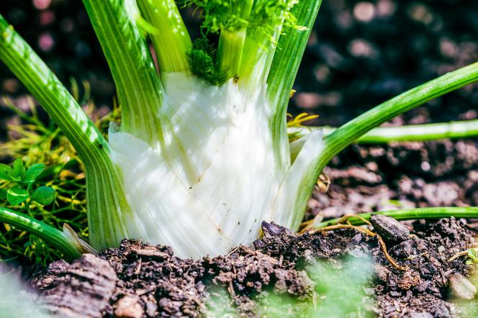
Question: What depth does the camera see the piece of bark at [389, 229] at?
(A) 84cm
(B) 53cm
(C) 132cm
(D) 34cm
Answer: D

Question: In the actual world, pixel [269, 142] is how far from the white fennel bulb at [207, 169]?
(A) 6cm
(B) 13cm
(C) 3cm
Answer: C

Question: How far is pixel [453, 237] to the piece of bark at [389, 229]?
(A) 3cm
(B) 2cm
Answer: A

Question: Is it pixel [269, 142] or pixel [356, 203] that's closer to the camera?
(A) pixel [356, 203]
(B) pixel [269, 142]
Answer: B

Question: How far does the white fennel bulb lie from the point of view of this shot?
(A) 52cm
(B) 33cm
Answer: B

